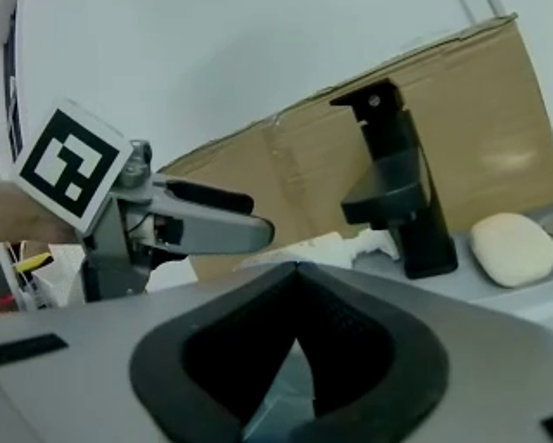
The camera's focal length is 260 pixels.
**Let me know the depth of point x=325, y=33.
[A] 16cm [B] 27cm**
B

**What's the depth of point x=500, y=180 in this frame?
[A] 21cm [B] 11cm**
A

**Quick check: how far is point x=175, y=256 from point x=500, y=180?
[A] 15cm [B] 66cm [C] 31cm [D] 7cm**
C

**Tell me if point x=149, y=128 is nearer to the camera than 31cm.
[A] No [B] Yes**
A

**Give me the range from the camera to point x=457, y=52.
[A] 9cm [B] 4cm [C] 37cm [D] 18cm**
D

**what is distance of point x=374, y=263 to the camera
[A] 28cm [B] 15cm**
A

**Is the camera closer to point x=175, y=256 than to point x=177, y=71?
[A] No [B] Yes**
B

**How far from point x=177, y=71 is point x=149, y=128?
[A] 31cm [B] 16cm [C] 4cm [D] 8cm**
B

